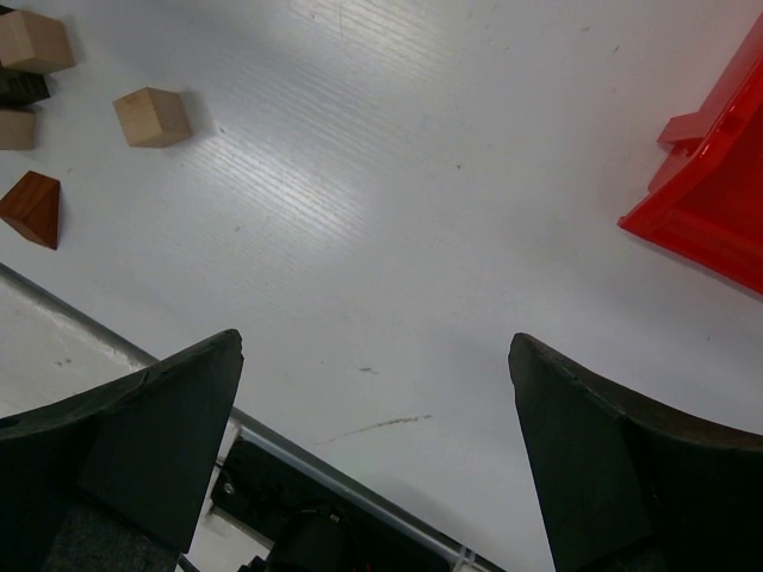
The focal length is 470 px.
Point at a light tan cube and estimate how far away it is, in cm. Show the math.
Location: (19, 131)
Opposite edges: (18, 110), (18, 149)
Size in pixels = 149 − 110 = 39 px
Actual size ≈ 2.9 cm
Distance = focal length × actual size / size in pixels = 470 × 2.9 / 39 = 34.9 cm
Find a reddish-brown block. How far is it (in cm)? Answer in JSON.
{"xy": [30, 203], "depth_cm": 35.1}
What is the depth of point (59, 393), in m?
0.415
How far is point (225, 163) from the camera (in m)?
0.325
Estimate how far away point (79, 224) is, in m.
0.368
